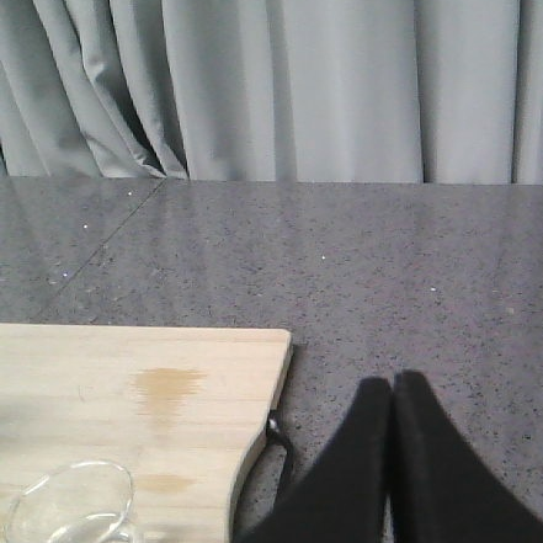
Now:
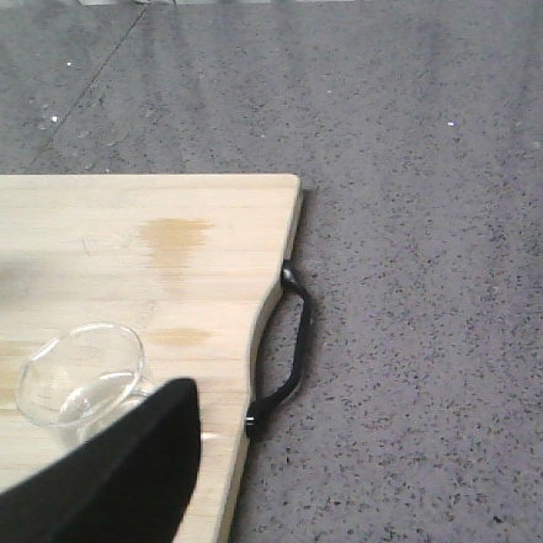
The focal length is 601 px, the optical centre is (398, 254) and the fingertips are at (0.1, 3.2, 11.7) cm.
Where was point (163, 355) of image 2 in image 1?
[144, 501]
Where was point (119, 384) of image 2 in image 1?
[103, 525]
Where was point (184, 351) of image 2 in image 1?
[165, 497]
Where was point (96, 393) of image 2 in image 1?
[80, 532]
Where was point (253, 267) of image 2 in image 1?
[240, 416]
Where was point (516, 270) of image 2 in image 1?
[493, 426]
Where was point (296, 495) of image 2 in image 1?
out of view
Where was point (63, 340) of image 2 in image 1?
[55, 476]
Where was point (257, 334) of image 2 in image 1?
[239, 483]
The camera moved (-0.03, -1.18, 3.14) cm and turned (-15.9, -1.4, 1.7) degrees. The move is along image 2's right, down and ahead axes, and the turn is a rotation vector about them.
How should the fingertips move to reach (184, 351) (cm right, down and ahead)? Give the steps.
Match in image 1: (165, 497)
Lens distortion: small, but the point shifts too little to triangulate reliably
Depth by eye: about 31.7 cm
Right of the camera = (x - centre x) * depth / focal length = (184 - 398) * 31.7 / 601 = -11.3 cm
Down from the camera = (y - centre y) * depth / focal length = (351 - 254) * 31.7 / 601 = 5.1 cm
From the fingertips = (right, down, depth) - fingertips = (-11.3, 5.1, 31.7) - (0.1, 3.2, 11.7) = (-11.4, 1.9, 20.0) cm
Between the fingers? no
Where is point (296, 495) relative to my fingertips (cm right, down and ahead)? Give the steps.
Match in image 1: out of view, so can't triangulate
Depth by eye: about 27.8 cm
Right of the camera = (x - centre x) * depth / focal length = (296 - 398) * 27.8 / 601 = -4.7 cm
Down from the camera = (y - centre y) * depth / focal length = (495 - 254) * 27.8 / 601 = 11.1 cm
From the fingertips = (right, down, depth) - fingertips = (-4.7, 11.1, 27.8) - (0.1, 3.2, 11.7) = (-4.8, 7.9, 16.1) cm
Between the fingers? no
